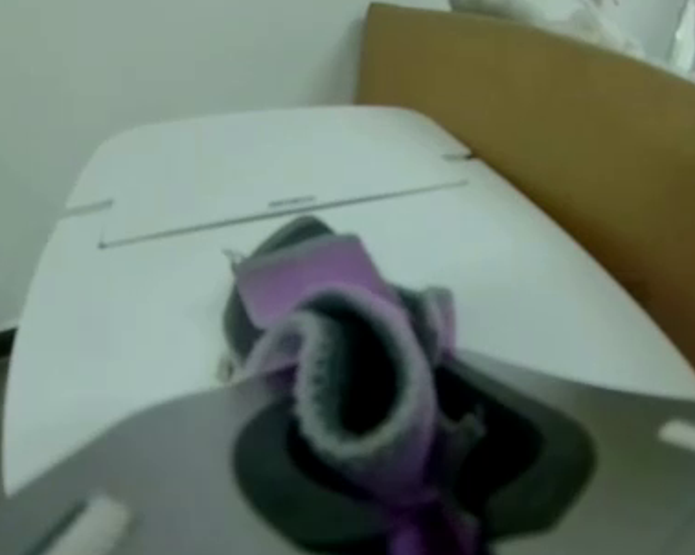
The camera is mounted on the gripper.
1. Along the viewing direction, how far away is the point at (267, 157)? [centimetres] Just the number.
22.8
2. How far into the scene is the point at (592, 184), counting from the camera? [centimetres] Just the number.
18.0
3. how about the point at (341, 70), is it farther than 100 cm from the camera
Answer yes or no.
no
